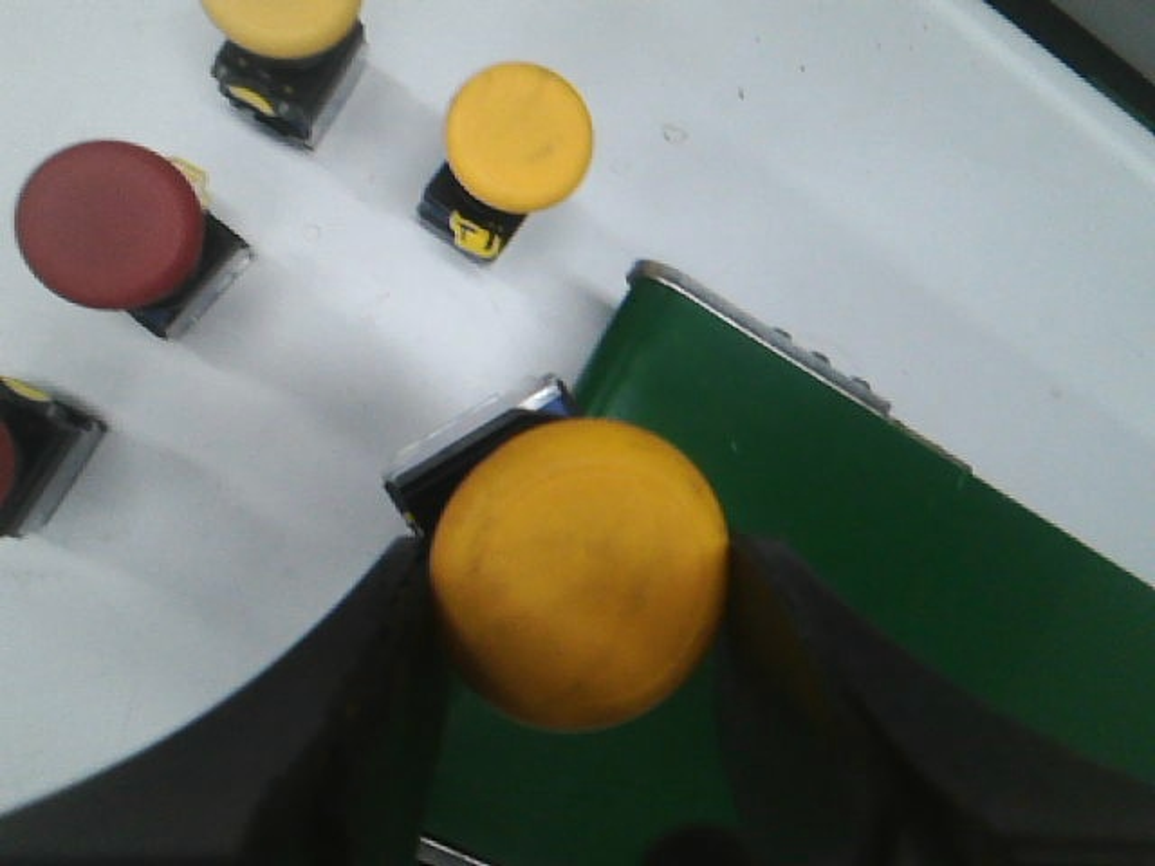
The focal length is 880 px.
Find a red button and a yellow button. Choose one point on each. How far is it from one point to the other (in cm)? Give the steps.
Red button: pixel (110, 221), depth ≈ 19.7 cm
Yellow button: pixel (518, 127), depth ≈ 22.1 cm
Difference across the image ≈ 9.3 cm
Depth difference = 22.1 - 19.7 = 2.4 cm
Straight-line distance = √(difference across the image² + depth difference²) = √(9.3² + 2.4²) = 9.6 cm
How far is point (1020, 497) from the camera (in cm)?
33.9
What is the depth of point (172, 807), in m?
0.061
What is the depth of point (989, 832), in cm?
5.7
